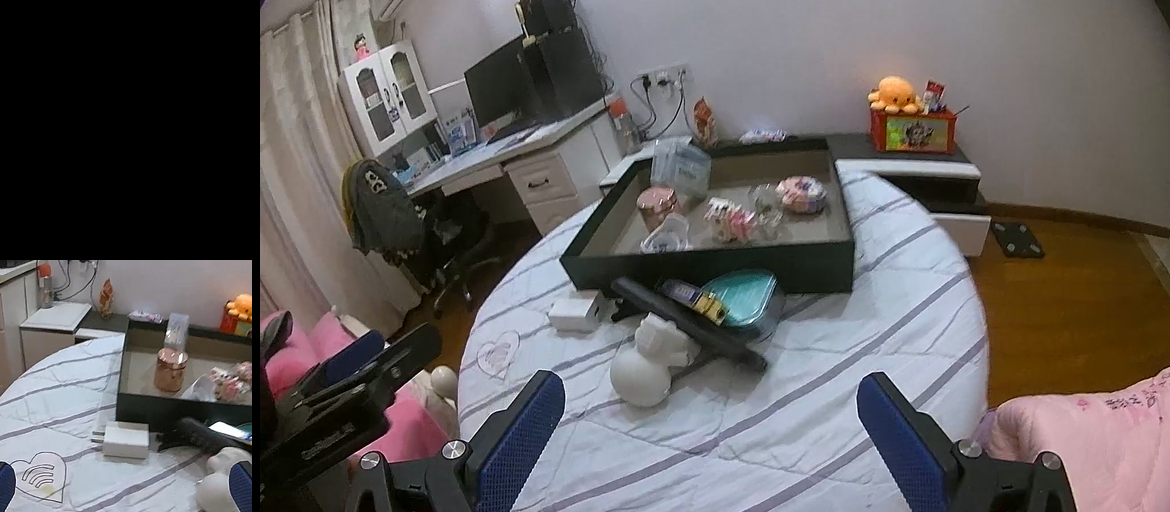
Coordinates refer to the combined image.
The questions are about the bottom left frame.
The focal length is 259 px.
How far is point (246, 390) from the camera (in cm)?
38.3
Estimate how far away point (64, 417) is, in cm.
32.8
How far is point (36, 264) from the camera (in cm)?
130.2
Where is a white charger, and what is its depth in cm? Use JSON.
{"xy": [126, 440], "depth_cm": 28.1}
